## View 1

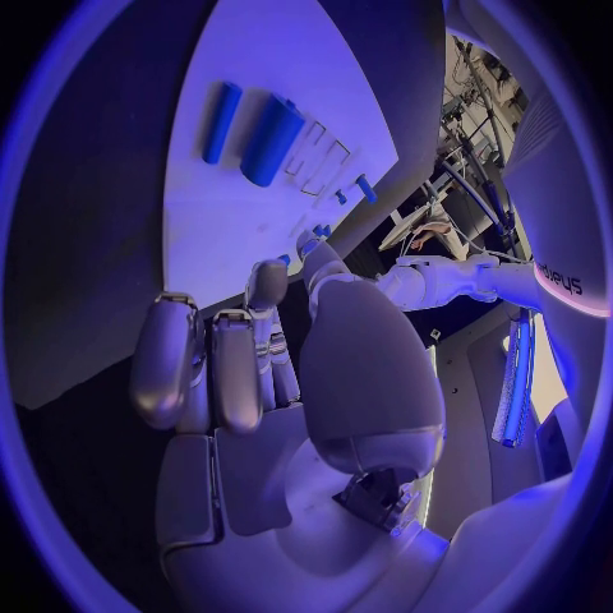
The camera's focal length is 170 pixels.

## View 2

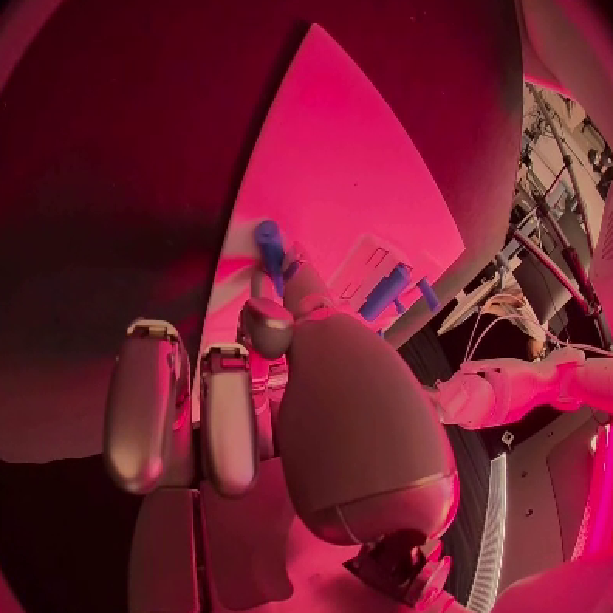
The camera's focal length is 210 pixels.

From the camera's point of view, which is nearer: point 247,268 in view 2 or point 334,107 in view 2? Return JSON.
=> {"answer": "point 334,107 in view 2"}
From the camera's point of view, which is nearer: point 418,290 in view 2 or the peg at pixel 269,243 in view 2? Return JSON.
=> {"answer": "peg at pixel 269,243 in view 2"}
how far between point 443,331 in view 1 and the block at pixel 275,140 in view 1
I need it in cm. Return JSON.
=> {"answer_cm": 367}
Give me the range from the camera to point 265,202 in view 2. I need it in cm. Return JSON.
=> {"answer_cm": 10}
